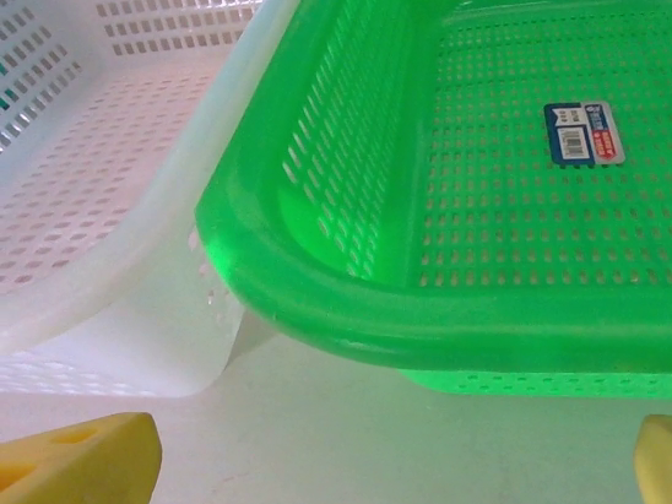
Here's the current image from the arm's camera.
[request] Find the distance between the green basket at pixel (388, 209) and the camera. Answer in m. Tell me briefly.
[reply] Maybe 0.225 m.
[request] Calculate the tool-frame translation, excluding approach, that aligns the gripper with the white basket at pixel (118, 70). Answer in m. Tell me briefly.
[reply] Go 0.220 m left and 0.042 m up.
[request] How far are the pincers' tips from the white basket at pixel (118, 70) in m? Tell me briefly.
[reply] It measures 0.404 m.
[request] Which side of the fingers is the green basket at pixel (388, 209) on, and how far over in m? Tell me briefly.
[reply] About 0.004 m left.
